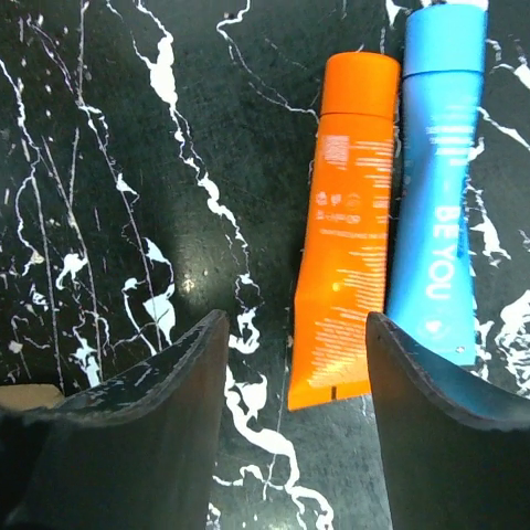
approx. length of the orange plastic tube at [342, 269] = 146 millimetres.
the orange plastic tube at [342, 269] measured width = 33 millimetres.
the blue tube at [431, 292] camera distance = 181 millimetres.
